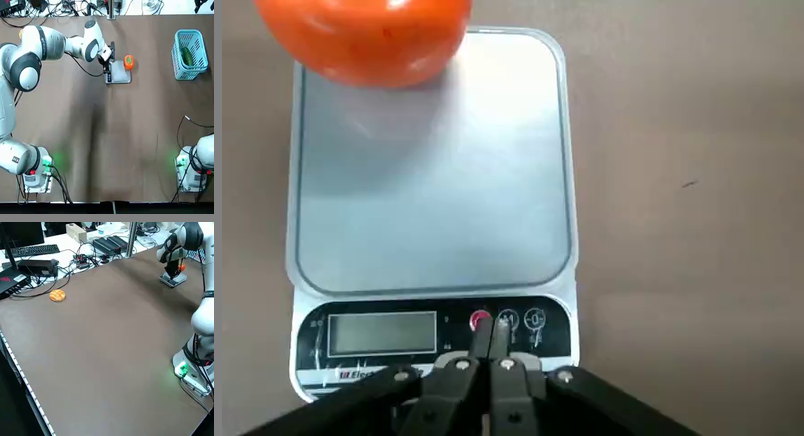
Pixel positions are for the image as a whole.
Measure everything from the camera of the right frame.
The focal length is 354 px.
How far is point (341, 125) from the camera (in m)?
0.177
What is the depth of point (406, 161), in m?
0.178
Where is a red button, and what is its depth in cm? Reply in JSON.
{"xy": [481, 320], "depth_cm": 14.9}
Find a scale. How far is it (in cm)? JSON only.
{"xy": [432, 171], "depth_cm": 17.9}
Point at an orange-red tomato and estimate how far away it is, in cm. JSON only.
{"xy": [368, 36], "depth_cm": 12.8}
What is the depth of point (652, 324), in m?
0.218
